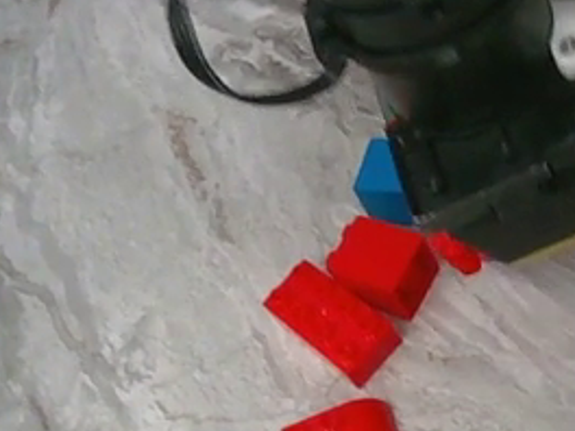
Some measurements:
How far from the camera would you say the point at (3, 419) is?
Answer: 47.0 cm.
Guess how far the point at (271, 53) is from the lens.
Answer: 55.1 cm.
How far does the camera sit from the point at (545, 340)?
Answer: 37.1 cm.
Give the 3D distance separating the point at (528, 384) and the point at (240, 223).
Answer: 19.0 cm.
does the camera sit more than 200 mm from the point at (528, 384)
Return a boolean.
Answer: True
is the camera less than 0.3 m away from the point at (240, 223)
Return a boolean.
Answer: False
